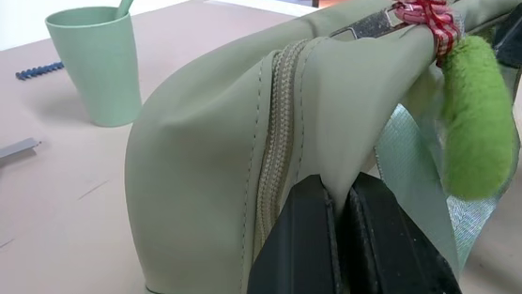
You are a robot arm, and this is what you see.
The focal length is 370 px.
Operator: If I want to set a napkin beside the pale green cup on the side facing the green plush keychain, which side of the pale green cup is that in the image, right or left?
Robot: right
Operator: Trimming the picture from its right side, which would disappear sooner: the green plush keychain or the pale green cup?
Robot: the green plush keychain
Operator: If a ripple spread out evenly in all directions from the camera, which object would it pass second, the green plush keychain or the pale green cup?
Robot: the pale green cup
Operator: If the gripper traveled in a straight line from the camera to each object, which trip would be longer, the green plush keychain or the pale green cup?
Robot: the pale green cup
